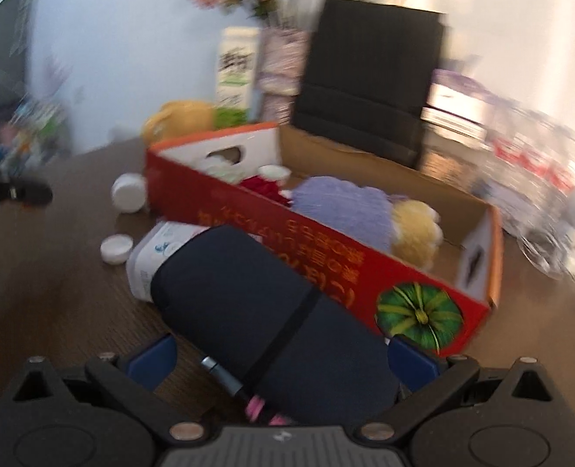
How far away does the dark blue pouch @ x=265, y=316 sit from the point where this was shot in cm? Number only.

14.9

How far does the dark blue pouch @ x=265, y=316 sit from the spot at x=317, y=201 in cm? Number only.

17.5

Who's farther from the camera here, the spot at x=395, y=118 or the spot at x=218, y=298?

spot at x=395, y=118

which one is more distant the spot at x=132, y=257 or the spot at x=241, y=364

spot at x=132, y=257

The spot at x=70, y=80 is how far from the camera in cm? Number only.

134.5

How far into the scene is the spot at x=507, y=327, counting from the camera in cm? Number only.

25.6

What's the z-distance of the spot at x=317, y=201 from the camera in cm? Number only.

30.5

Please compute the straight-line distance between the spot at x=241, y=364 and the spot at x=70, y=80. In cm, please. Number only.

191.5

